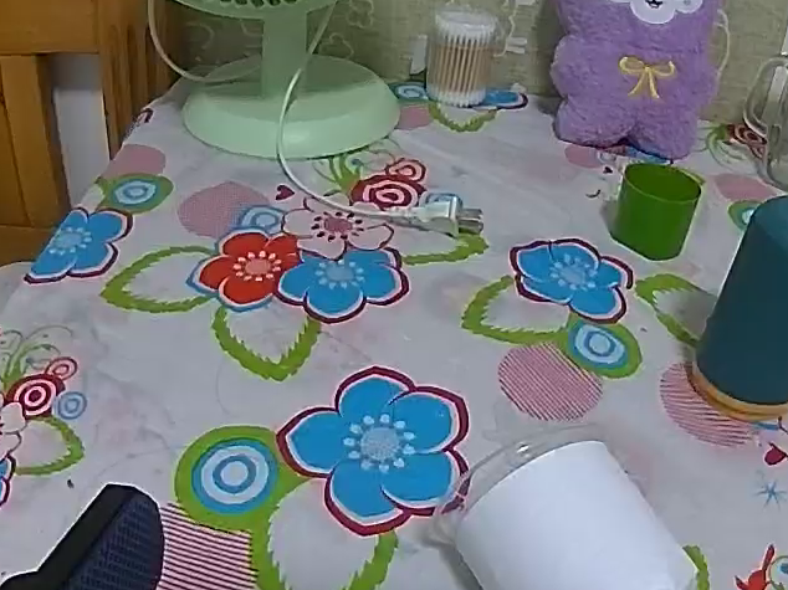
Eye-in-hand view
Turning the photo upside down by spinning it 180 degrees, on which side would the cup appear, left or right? Left.
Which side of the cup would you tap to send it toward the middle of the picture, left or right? Right.
